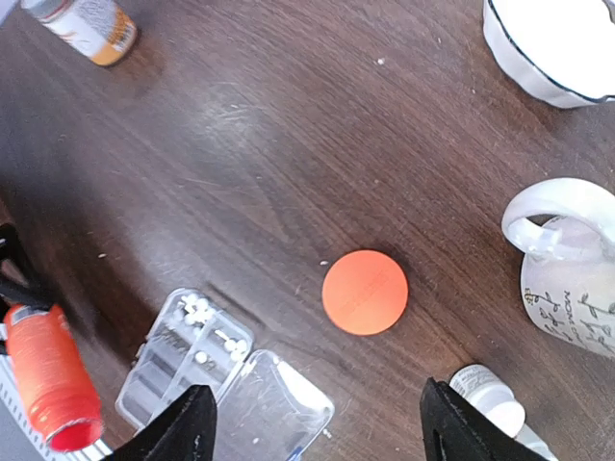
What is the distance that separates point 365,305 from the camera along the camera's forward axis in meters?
0.19

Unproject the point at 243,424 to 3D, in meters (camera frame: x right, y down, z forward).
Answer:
(-0.047, 0.142, 0.207)

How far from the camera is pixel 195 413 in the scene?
0.245ft

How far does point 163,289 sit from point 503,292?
24.5 cm

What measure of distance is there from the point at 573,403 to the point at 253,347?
0.867ft

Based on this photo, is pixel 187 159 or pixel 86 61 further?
pixel 86 61

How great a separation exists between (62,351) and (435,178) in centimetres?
27.1

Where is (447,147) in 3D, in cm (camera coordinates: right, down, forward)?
(9.6, -5.7, 20.6)

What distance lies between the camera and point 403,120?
0.21 meters

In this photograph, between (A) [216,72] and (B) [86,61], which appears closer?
(A) [216,72]

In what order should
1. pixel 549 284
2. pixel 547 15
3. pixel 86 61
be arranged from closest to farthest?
pixel 549 284 < pixel 547 15 < pixel 86 61

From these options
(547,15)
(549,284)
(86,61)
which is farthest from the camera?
(86,61)

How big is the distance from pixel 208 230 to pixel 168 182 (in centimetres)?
5.0

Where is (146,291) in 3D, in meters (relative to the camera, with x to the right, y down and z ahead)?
(-0.123, 0.046, 0.227)

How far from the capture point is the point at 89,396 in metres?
0.15

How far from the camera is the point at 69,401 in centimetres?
13.4

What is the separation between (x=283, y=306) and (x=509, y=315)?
15.9cm

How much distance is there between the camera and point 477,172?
0.20 m

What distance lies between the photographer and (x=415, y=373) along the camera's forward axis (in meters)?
0.20

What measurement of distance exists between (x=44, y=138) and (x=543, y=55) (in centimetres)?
46.2

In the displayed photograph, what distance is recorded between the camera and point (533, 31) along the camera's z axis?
0.19 meters

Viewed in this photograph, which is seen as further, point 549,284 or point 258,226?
point 258,226

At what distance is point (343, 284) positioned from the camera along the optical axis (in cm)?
19.2
